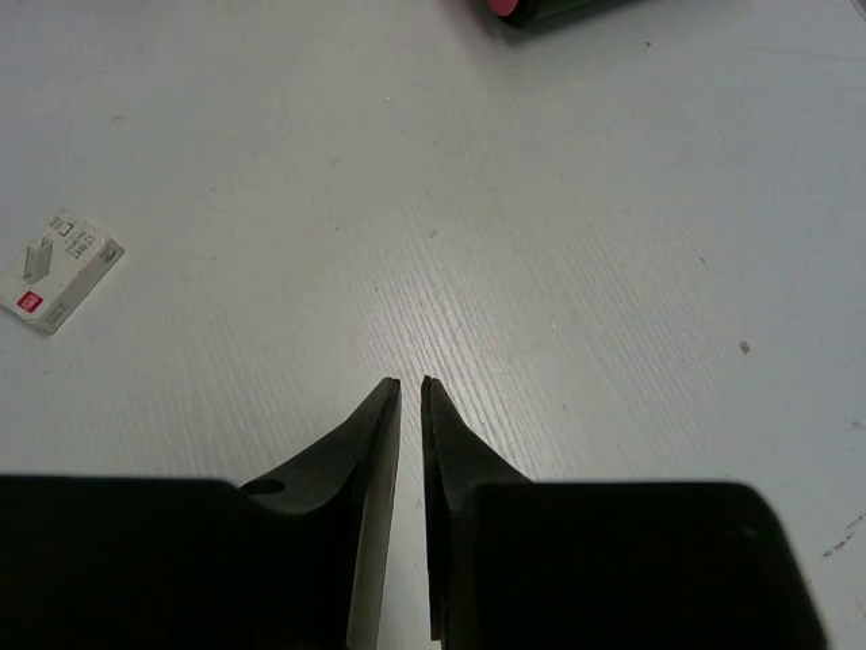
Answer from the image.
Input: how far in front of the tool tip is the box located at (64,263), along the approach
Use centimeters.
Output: 10.4 centimeters in the pointing direction.
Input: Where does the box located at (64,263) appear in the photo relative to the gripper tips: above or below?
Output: In the photo, the box located at (64,263) is above the gripper tips.
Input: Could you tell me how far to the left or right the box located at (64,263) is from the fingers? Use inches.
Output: My estimate is 6.8 inches left.
